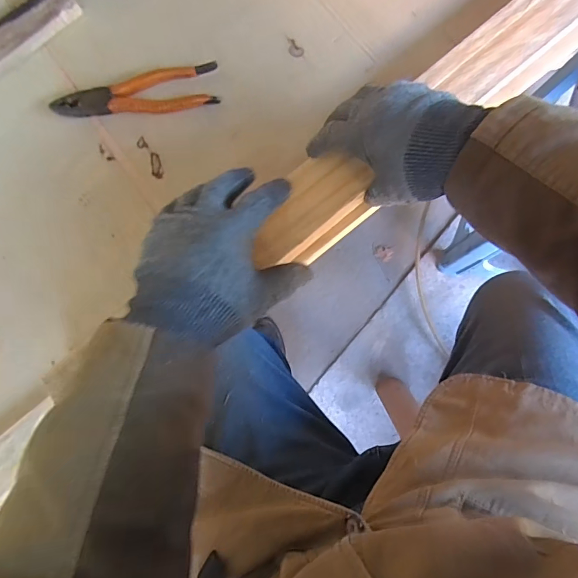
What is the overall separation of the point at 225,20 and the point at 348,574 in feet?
1.803

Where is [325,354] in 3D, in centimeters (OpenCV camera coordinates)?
(9.4, 17.0, 104.7)

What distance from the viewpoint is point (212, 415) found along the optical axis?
18.82 inches

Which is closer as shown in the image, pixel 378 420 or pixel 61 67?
pixel 61 67

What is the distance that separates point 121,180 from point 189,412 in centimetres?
31.5

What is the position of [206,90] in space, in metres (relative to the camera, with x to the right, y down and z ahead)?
(-0.094, -0.226, 0.463)

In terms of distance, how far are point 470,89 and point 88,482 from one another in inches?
18.38

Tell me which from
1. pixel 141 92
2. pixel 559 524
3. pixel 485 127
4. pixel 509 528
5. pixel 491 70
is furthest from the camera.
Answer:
pixel 141 92

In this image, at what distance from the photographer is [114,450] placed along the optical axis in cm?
23.9

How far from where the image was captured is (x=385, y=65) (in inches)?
17.71

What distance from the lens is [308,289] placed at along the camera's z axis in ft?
3.460

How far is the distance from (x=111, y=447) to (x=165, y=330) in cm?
7.5

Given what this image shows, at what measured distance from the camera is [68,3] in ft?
1.630

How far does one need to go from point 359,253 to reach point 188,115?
0.676m

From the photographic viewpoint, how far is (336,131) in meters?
0.352

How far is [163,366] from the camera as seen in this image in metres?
0.255

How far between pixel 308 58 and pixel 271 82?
5.2 cm

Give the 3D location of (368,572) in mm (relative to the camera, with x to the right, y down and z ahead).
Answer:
(40, 144, 207)

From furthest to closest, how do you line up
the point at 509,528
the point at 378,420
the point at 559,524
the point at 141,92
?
the point at 378,420
the point at 141,92
the point at 559,524
the point at 509,528

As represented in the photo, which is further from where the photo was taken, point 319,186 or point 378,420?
point 378,420

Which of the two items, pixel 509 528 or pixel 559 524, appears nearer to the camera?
pixel 509 528

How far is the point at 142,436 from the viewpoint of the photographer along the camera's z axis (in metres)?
0.243

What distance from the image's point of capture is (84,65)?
50.1 centimetres
